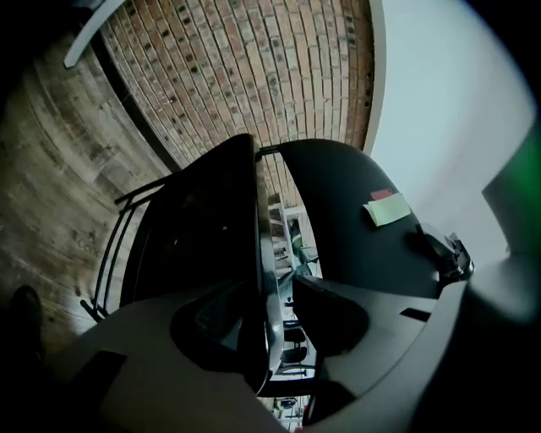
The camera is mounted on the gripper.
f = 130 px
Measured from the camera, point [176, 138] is 612 millimeters away.
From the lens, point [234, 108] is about 552 millimeters away.
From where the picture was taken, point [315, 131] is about 691 millimeters away.
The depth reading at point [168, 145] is 636 millimeters.
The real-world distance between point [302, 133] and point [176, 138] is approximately 777 millimeters.
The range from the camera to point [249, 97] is 516 millimeters.
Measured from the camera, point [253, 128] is 653 millimeters away.
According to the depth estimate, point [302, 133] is 699 millimeters from the camera.
